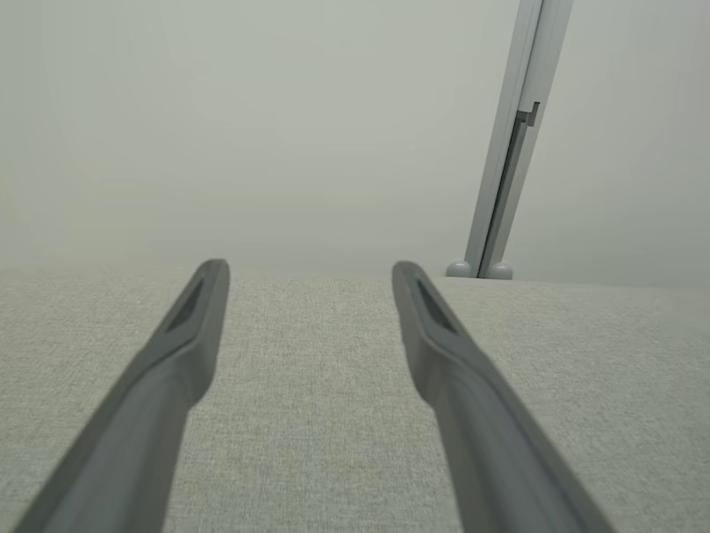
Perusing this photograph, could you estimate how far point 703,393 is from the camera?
11.90 inches

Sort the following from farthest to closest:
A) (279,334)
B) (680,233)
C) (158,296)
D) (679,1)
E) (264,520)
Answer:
(680,233), (679,1), (158,296), (279,334), (264,520)

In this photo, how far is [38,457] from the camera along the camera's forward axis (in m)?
0.216

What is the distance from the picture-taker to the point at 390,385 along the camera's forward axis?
11.16 inches

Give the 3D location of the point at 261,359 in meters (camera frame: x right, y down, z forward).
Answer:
(-0.064, 0.064, 0.296)

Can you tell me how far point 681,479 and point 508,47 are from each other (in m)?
0.551

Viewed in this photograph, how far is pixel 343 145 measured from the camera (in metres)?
0.652

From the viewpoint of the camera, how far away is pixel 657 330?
0.373 m

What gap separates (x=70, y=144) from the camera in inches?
24.80

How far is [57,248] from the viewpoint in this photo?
716 millimetres

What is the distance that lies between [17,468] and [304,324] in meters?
0.196

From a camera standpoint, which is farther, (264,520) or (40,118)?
(40,118)

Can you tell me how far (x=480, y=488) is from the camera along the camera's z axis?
62mm

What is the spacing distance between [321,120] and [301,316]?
0.384m

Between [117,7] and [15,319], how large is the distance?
1.500 ft

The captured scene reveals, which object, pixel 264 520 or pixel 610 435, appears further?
pixel 610 435

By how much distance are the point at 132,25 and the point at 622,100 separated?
0.709 m

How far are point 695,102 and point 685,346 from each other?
48.4cm

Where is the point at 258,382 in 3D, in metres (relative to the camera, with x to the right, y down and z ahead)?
(-0.062, 0.074, 0.277)

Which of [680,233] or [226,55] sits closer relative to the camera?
[226,55]

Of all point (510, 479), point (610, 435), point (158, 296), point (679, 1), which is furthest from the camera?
point (679, 1)

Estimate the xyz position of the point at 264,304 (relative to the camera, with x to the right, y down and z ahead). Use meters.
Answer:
(-0.077, 0.032, 0.363)

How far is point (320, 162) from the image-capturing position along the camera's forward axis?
2.175 ft
